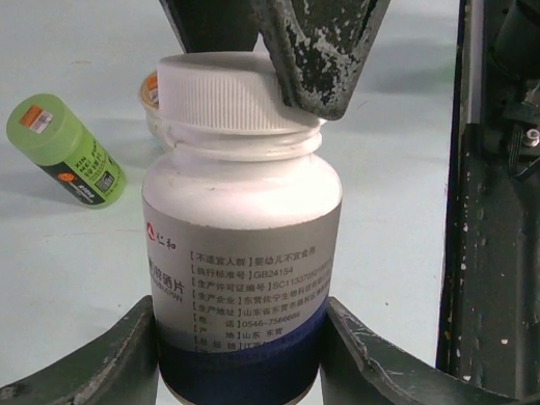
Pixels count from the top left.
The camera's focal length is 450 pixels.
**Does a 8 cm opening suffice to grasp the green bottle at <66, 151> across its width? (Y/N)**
Y

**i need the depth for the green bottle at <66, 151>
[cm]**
34.3 cm

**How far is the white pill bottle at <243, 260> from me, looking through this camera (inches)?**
4.0 in

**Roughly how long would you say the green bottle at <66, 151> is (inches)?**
4.4 in

